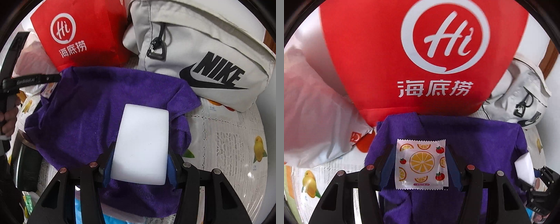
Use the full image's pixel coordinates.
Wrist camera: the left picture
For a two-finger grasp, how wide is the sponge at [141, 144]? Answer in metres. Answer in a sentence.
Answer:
The physical width of the sponge at [141, 144] comes out to 0.051 meters.
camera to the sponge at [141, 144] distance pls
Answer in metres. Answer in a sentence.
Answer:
From the viewpoint of this photo, the sponge at [141, 144] is 0.098 meters away.
